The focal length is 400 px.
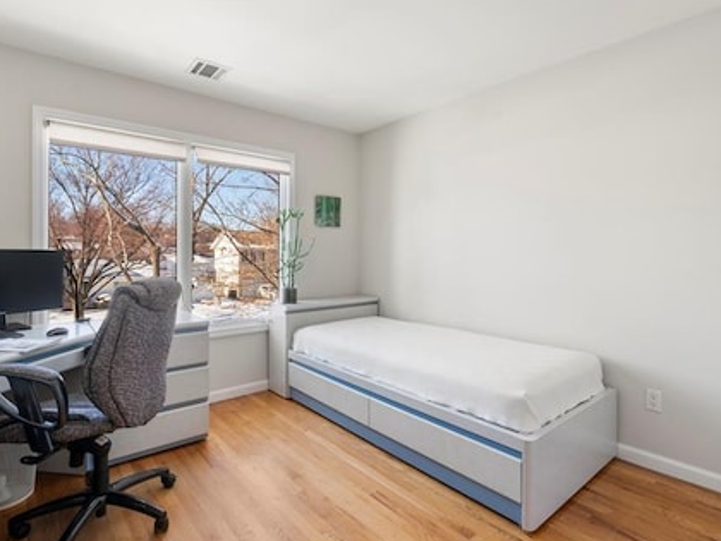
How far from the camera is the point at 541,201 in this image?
2.86 meters

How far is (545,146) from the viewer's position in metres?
2.83

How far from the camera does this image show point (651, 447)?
8.08 ft

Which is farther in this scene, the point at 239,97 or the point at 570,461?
the point at 239,97

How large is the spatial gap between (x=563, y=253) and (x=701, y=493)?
1439 mm

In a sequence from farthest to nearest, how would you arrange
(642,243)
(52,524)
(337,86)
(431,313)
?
(431,313)
(337,86)
(642,243)
(52,524)

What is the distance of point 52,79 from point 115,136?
48 cm

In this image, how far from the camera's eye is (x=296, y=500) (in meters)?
2.12

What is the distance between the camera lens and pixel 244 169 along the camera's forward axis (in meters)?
3.58

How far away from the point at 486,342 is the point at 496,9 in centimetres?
206

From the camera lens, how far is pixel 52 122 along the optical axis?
254 cm

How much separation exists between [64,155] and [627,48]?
3.72 metres

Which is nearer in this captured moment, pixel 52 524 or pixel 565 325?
pixel 52 524

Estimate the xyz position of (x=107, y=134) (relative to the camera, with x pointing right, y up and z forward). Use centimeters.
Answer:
(-181, 98, 276)

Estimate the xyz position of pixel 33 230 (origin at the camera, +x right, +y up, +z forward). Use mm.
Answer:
(-2097, 263, 2503)

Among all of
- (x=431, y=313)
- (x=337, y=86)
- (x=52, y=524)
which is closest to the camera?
(x=52, y=524)

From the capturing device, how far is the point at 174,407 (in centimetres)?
259

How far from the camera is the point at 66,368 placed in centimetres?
209

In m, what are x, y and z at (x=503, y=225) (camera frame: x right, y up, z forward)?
(1.09, 0.36, 3.09)

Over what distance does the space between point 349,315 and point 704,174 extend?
2.74 m

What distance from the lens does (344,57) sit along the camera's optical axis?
262 centimetres

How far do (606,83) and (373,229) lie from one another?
7.65 feet

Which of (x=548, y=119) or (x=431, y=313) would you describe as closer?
(x=548, y=119)
